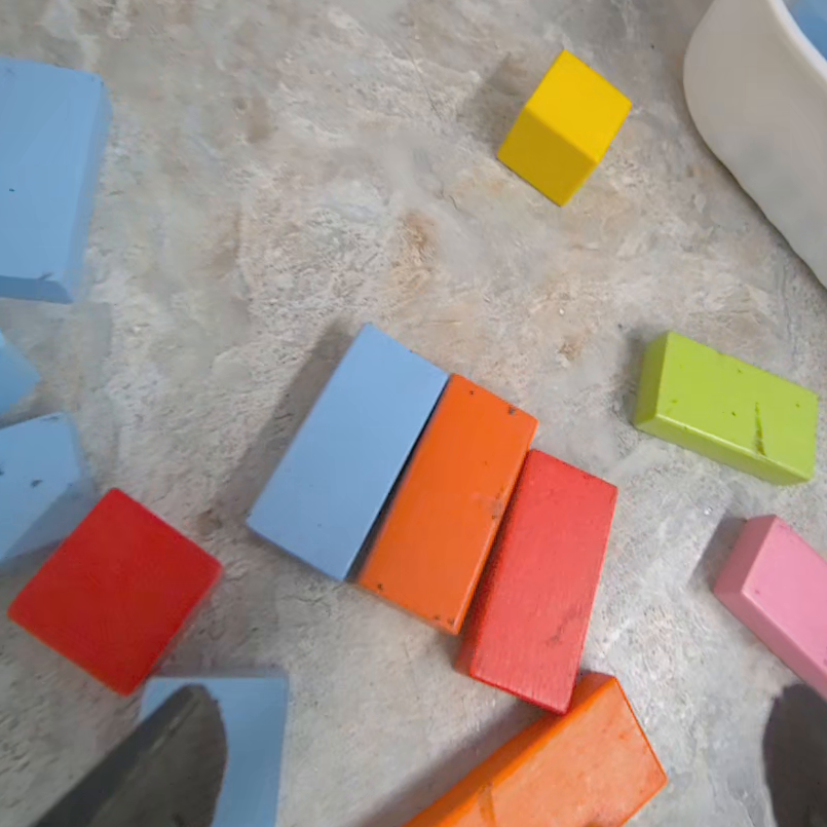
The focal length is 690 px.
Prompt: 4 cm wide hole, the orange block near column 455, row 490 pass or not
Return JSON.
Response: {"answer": true}

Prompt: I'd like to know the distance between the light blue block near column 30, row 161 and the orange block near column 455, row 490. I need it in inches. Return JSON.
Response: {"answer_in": 5.3}

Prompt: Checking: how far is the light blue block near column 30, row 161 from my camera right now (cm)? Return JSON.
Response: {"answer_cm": 17.7}

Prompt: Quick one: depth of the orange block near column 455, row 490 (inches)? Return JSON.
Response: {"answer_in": 7.3}

